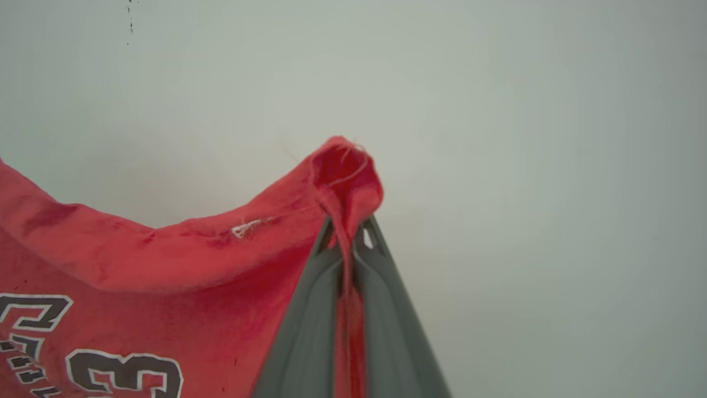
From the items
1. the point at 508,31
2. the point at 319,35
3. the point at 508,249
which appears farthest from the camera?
the point at 319,35

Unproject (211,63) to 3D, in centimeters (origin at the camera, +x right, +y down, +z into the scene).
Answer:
(-20.2, -19.4, 39.8)

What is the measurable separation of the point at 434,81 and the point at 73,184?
1.721 feet

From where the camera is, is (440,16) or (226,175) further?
(226,175)

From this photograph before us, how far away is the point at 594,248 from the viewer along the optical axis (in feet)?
1.002

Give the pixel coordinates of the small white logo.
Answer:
(246, 228)

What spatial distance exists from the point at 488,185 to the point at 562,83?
14.5 cm

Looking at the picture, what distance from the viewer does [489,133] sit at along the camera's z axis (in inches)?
13.84

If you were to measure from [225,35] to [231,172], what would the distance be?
192mm

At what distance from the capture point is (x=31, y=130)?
0.412 metres

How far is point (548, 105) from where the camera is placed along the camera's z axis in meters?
0.335

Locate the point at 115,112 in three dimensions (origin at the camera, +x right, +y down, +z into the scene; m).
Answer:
(-0.358, -0.130, 0.412)

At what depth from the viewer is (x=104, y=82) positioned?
41.1 centimetres

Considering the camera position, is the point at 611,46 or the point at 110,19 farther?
the point at 110,19

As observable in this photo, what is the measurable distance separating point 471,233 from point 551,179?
0.119 metres

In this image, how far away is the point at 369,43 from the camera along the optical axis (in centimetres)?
36.9

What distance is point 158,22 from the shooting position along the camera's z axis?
39.3 cm

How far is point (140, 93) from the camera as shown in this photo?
406mm

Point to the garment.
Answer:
(148, 262)
